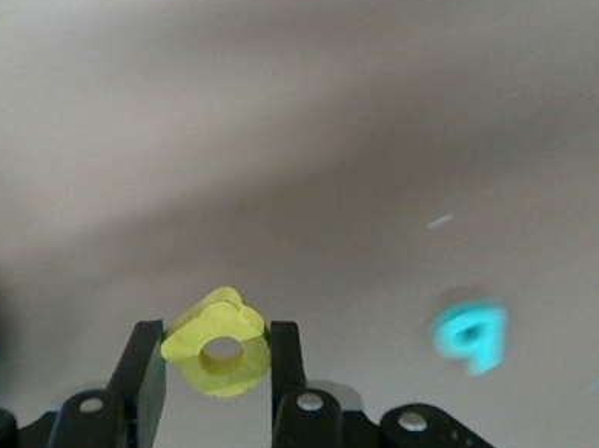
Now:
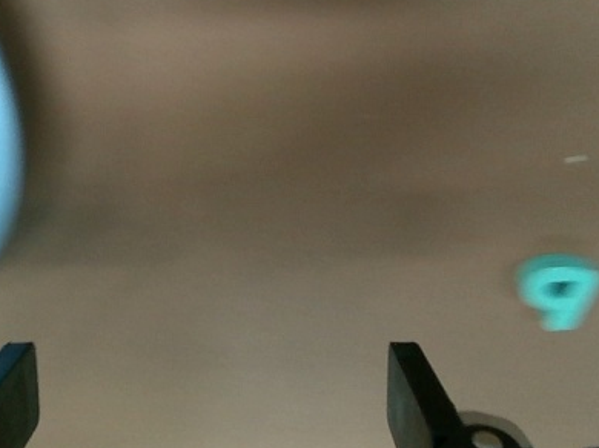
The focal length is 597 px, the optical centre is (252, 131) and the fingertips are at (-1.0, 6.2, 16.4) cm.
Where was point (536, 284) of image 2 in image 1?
[449, 336]
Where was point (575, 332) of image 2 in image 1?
[499, 367]
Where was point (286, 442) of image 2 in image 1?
out of view
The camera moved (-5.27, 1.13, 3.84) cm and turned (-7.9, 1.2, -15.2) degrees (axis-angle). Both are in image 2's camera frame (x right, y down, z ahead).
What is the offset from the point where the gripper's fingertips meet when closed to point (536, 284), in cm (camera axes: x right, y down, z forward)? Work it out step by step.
Same point in image 1: (449, 336)
Lens distortion: small
With the camera's turn undone = (449, 336) rotated by (7.9, -1.2, 15.2) degrees = (380, 288)
Shift in x = 380 - 536 = -156 px
Pixels from centre = 380 - 252 = 128 px
Depth = (focal length * move right - pixels from centre * move ahead) / shift = (597 * (-5.27) - 128 * 3.84) / (-156) = (-3146.19 - 491.52) / (-156) = -3637.71 / (-156) = 23.3 cm
Right of the camera ≈ 11.2 cm
Down from the camera ≈ 6.1 cm
Offset = (right, down, depth) - fingertips = (11.2, 6.1, 23.3) - (-1.0, 6.2, 16.4) = (12.2, -0.1, 6.9) cm
Between the fingers? no
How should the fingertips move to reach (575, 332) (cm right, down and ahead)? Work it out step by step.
Same point in image 1: (499, 367)
Lens distortion: small
With the camera's turn undone = (499, 367) rotated by (7.9, -1.2, 15.2) degrees = (417, 326)
Shift in x = 417 - 575 = -158 px
Pixels from centre = 417 - 252 = 165 px
Depth = (focal length * move right - pixels from centre * move ahead) / shift = (597 * (-5.27) - 165 * 3.84) / (-158) = (-3146.19 - 633.6) / (-158) = -3779.79 / (-158) = 23.9 cm
Right of the camera ≈ 13.1 cm
Down from the camera ≈ 8.2 cm
Offset = (right, down, depth) - fingertips = (13.1, 8.2, 23.9) - (-1.0, 6.2, 16.4) = (14.1, 2.0, 7.5) cm
Between the fingers? no
